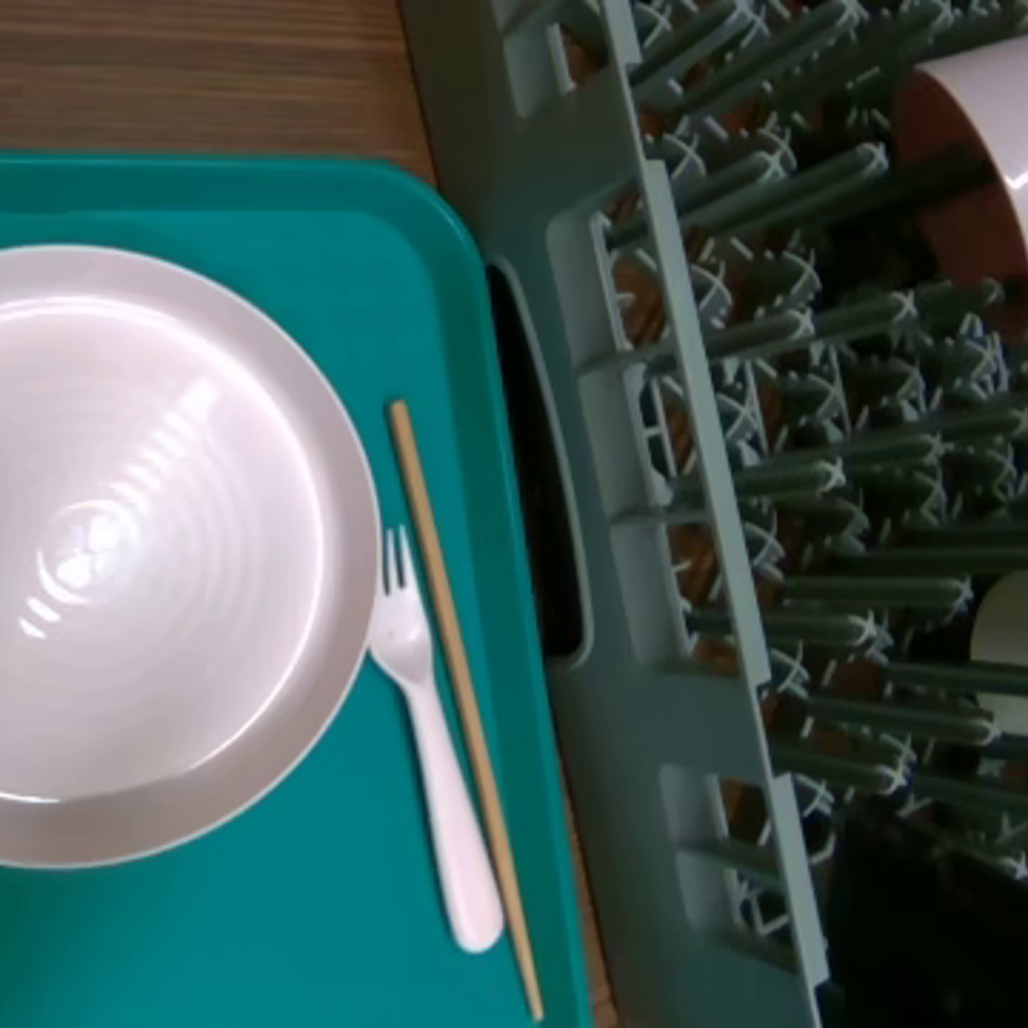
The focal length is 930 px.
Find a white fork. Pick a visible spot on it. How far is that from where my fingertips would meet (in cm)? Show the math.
Where the fingertips would meet: at (382, 844), depth ≈ 9.5 cm
White fork: at (398, 623), depth ≈ 33.0 cm
Ahead = object depth − fingertip depth = 33.0 − 9.5 = 23.5 cm
Right of the fingertips ≈ 0.3 cm
Down from the fingertips ≈ 0.4 cm
Distance = √(ahead² + right² + down²) = √(23.5² + 0.3² + 0.4²) = 23.5 cm
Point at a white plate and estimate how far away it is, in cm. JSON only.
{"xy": [61, 529], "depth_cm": 29.0}
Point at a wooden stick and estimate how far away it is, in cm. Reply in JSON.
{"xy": [398, 409], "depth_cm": 33.8}
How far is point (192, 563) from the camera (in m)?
0.31
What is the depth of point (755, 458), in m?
0.39
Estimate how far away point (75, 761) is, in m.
0.29
